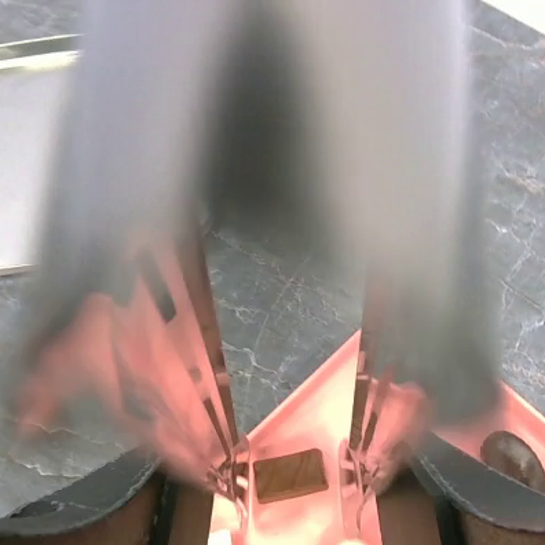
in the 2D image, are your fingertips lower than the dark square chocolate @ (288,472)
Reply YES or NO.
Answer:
NO
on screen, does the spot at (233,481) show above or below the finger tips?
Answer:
below
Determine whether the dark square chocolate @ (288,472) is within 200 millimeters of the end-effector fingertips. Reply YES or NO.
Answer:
YES
